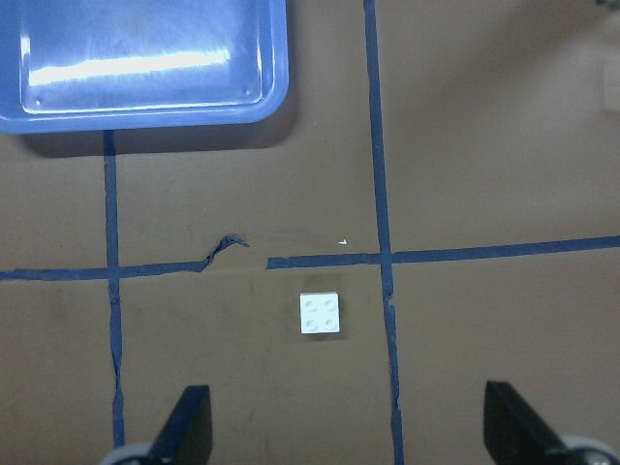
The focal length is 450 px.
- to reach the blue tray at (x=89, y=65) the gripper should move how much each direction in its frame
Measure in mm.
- Left: 213 mm, then up: 185 mm, then forward: 260 mm.
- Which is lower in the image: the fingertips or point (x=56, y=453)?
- Point (x=56, y=453).
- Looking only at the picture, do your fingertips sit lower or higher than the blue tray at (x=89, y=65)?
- Lower.
